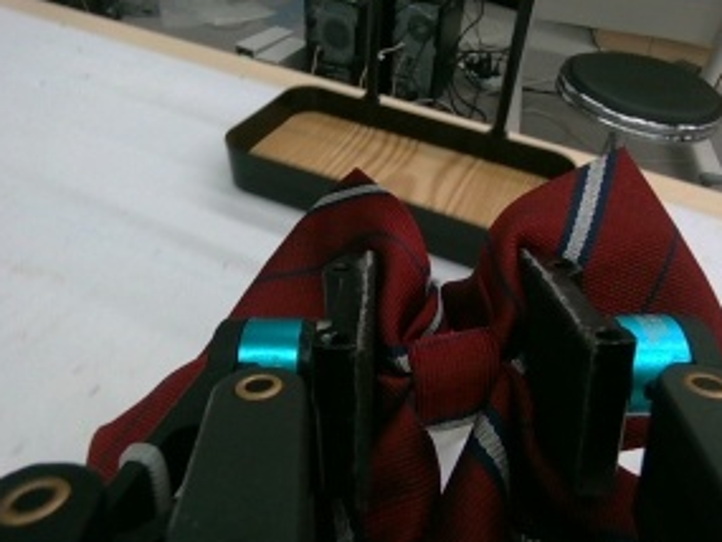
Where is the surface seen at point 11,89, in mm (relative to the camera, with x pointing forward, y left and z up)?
(425, 261, 136)

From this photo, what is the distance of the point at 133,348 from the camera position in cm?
25.0

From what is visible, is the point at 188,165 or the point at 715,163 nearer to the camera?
the point at 188,165

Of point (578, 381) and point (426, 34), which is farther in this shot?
point (426, 34)

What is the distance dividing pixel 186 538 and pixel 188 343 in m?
0.215

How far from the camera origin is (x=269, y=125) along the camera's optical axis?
366 millimetres

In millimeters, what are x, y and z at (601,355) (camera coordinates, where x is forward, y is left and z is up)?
(71, -32, -11)

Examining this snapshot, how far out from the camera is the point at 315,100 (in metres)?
0.388

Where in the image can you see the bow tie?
[449,353]

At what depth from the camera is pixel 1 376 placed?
0.779 feet

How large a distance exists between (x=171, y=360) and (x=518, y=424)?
0.188 metres

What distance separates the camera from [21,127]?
385 millimetres

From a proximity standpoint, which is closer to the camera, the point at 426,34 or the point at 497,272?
the point at 497,272

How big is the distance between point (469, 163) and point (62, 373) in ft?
0.846

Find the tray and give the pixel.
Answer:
[272, 155]

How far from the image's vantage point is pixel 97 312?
265 mm

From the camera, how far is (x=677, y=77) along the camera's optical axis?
3.520 feet

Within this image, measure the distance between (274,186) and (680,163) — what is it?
1637 millimetres

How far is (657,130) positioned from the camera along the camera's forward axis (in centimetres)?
95.3
